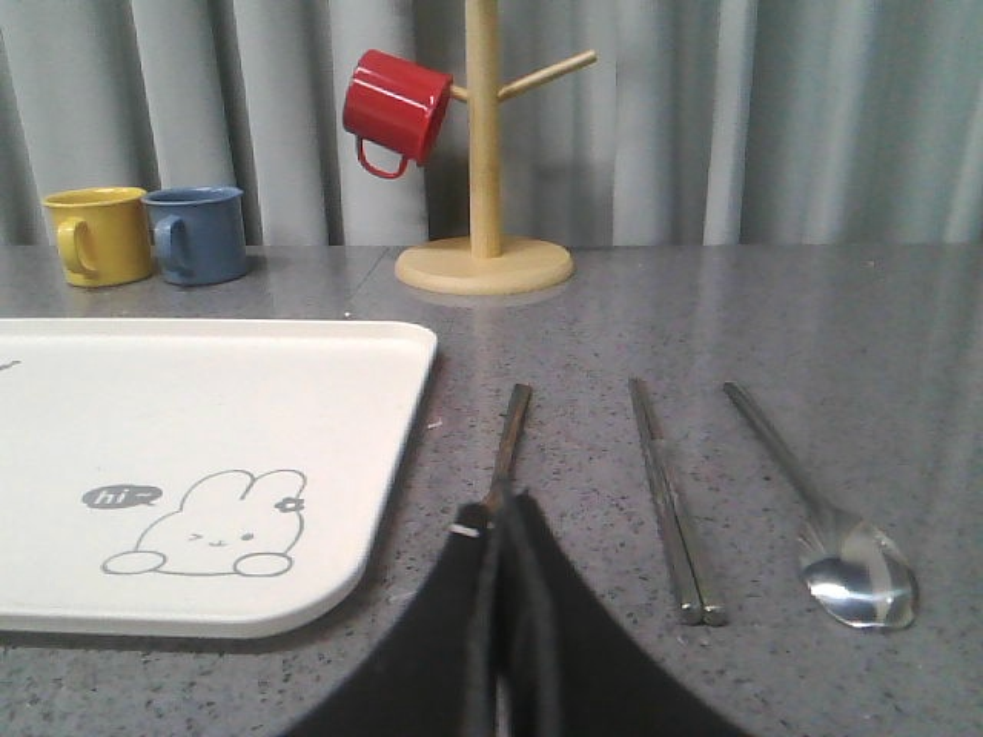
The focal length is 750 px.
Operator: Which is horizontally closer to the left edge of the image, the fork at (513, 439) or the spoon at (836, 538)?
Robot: the fork
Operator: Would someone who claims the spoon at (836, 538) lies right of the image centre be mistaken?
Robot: no
